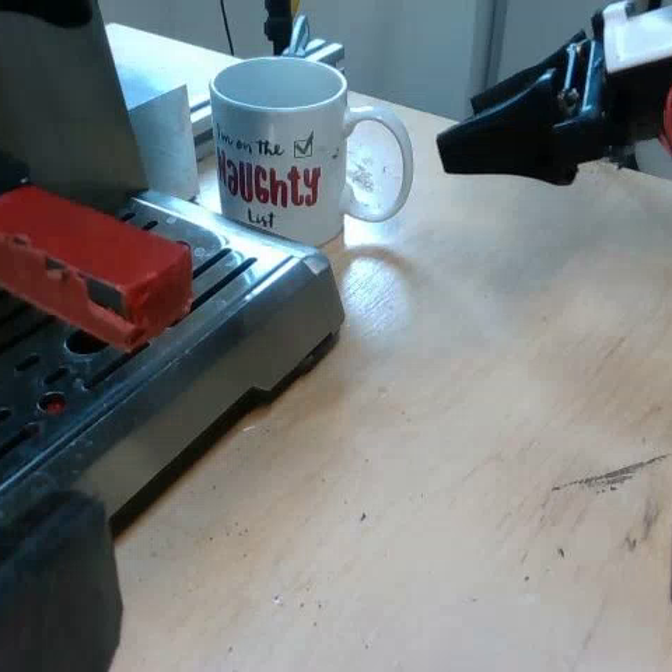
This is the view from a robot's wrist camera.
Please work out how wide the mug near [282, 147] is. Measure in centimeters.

10.7 centimetres

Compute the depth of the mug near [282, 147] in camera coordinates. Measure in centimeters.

48.7 centimetres

